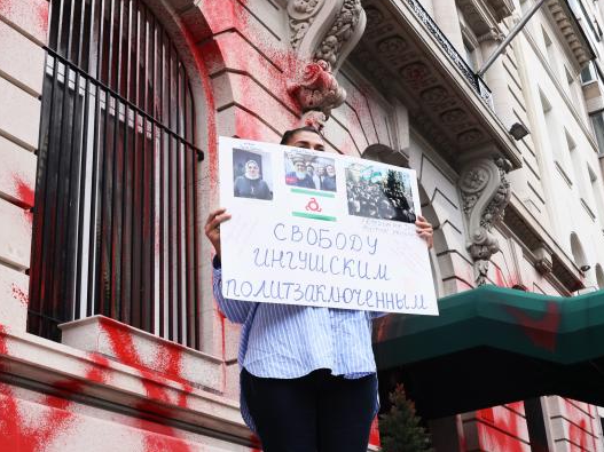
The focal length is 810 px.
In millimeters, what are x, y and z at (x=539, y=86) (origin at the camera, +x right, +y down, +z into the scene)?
(6276, -3676, 22263)

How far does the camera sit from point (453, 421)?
448 inches

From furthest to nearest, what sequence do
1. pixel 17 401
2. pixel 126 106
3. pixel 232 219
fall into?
pixel 126 106 → pixel 17 401 → pixel 232 219

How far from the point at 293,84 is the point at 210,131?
4.78 feet

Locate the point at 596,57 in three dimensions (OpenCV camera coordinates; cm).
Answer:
(1062, -604, 3049)

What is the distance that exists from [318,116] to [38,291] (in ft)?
14.2

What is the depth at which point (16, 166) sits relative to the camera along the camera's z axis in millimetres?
5360

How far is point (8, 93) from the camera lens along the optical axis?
5509 millimetres

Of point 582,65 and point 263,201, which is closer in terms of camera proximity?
point 263,201

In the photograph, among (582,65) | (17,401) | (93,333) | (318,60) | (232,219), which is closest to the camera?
(232,219)

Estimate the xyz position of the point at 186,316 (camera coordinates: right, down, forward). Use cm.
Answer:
(-103, 81, 719)

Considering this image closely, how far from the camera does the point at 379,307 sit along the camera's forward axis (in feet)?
12.5

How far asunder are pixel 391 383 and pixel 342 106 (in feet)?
11.5

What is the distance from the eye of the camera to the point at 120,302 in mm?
6436

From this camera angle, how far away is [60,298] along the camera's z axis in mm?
5861

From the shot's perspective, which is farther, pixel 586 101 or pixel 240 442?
pixel 586 101

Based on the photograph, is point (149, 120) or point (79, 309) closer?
point (79, 309)

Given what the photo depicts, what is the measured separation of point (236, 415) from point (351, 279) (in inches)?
113

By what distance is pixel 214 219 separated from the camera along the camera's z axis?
3573mm

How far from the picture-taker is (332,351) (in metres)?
3.43

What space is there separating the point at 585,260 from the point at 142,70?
17.1m

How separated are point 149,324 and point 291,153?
322 cm

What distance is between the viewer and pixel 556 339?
8418mm
